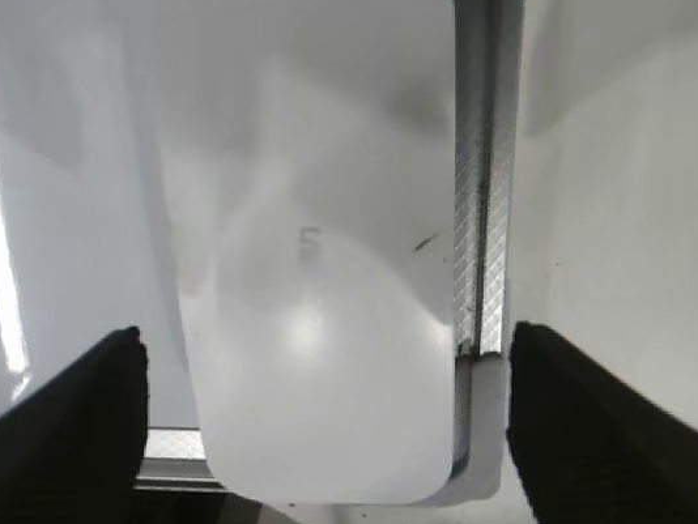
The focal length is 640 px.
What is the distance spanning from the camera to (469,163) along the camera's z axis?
0.523 ft

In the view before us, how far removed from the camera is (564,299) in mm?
194

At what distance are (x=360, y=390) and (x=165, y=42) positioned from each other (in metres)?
0.091

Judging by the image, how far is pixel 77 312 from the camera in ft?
0.630

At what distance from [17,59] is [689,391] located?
215 millimetres

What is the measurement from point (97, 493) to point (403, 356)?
0.075 metres

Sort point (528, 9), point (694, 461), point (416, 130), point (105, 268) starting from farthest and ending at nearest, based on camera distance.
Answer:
1. point (105, 268)
2. point (528, 9)
3. point (416, 130)
4. point (694, 461)

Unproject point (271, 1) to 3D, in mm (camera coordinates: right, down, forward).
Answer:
(-16, -53, 128)

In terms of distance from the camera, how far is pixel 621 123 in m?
0.171

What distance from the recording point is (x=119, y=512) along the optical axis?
10.7cm

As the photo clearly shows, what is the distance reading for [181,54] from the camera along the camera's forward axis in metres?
0.132

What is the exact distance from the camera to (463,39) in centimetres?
15.0

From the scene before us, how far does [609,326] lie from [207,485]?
133mm

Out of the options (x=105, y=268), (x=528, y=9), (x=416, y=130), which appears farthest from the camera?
(x=105, y=268)

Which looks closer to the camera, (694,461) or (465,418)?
(694,461)

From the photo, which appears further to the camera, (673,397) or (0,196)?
(673,397)

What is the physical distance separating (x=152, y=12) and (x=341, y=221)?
59 mm

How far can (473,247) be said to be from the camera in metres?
0.169

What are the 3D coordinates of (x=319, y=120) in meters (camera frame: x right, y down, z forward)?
(-0.006, -0.030, 0.133)

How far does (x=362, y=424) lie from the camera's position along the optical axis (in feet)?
0.532

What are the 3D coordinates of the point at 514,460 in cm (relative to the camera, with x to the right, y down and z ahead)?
(3.0, 3.6, 12.0)

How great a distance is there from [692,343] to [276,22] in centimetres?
15.3
